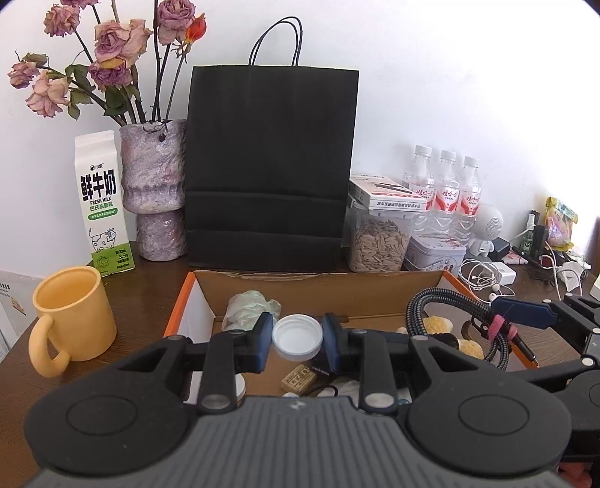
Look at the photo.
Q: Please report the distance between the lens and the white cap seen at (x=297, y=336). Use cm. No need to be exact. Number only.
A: 13
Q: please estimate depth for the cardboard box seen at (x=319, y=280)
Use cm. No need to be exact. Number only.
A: 32
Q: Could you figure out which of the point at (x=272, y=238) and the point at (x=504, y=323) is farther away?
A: point at (x=272, y=238)
